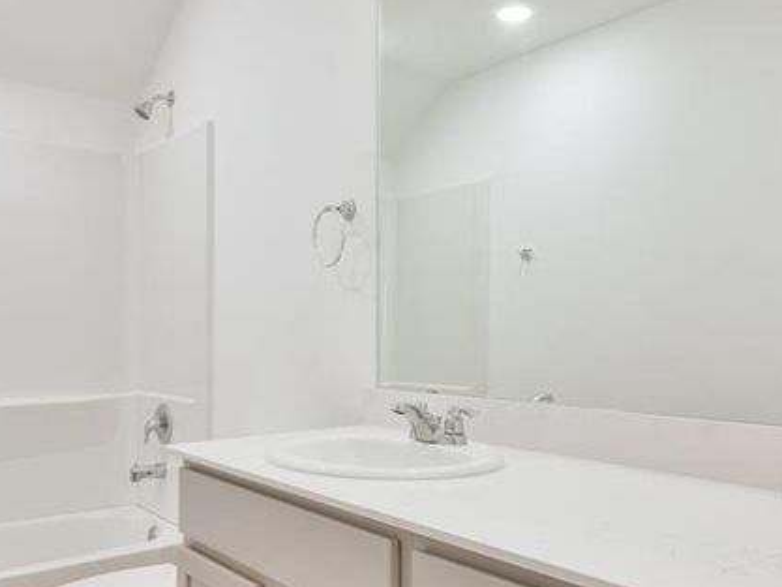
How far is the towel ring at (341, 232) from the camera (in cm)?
210.5
